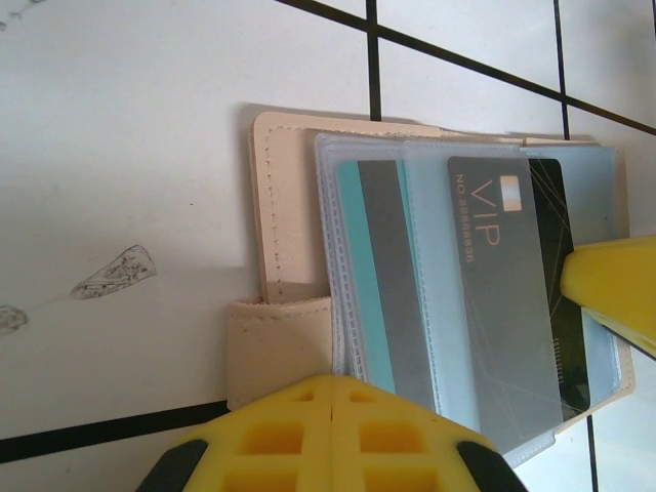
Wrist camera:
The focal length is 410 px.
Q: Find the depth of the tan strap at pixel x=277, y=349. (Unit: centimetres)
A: 8.3
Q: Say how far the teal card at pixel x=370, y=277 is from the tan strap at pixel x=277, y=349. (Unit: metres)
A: 0.027
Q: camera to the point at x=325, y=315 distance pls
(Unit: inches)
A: 3.5
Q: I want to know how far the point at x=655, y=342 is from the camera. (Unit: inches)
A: 4.5
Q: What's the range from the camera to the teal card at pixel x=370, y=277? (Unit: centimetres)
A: 9.5
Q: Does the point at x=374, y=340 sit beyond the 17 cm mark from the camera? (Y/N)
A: N
